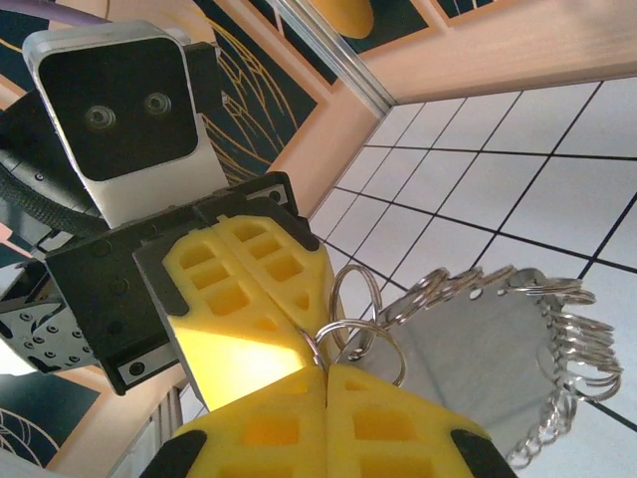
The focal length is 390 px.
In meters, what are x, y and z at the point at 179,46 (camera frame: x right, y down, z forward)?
(-0.044, -0.063, 0.124)

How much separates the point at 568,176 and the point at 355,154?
45.7 centimetres

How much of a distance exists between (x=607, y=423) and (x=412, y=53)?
1.854 feet

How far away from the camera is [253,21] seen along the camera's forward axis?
0.696 metres

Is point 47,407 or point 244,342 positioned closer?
point 244,342

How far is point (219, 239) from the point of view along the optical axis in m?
0.128

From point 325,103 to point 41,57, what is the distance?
0.720 m

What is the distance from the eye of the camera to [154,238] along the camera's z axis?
0.459 ft

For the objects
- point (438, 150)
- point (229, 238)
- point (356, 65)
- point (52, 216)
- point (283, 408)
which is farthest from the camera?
point (356, 65)

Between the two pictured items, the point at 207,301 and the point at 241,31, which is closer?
the point at 207,301

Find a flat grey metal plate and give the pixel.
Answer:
[478, 358]

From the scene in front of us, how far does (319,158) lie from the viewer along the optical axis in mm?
803

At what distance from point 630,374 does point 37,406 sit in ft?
2.876

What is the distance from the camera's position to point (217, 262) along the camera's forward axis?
11.9cm

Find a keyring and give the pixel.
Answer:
(343, 334)

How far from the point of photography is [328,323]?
10.5cm

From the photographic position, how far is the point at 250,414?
7.0 cm

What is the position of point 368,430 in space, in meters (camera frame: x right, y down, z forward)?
(0.009, 0.034, 0.072)

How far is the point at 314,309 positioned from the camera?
0.103 m
